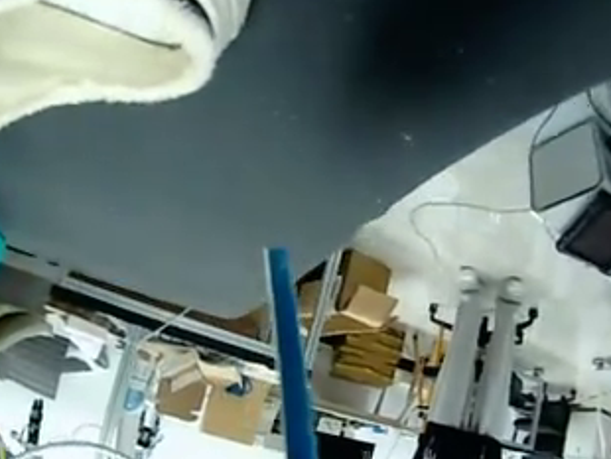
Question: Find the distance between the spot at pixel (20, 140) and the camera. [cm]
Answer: 30.9

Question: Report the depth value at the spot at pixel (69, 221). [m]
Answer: 0.473

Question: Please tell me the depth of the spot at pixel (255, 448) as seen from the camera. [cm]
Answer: 290.6

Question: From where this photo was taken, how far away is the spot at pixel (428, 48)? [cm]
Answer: 16.8

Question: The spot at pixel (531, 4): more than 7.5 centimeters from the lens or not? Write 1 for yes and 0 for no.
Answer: 1

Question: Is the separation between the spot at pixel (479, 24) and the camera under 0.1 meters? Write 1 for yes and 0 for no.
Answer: 0

